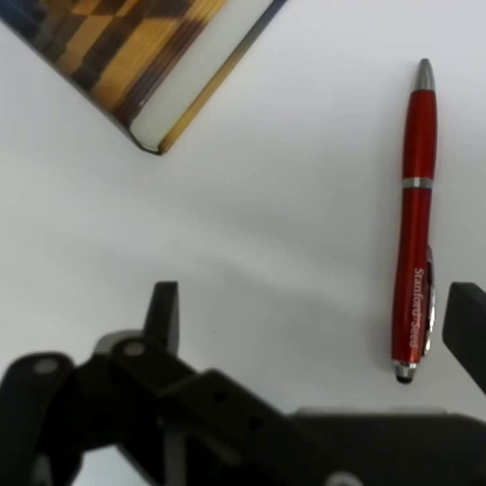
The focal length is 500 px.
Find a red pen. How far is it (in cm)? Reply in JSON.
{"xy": [412, 322], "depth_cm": 19.8}
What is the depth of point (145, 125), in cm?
22.4
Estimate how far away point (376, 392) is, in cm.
20.6
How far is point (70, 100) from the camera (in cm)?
27.5
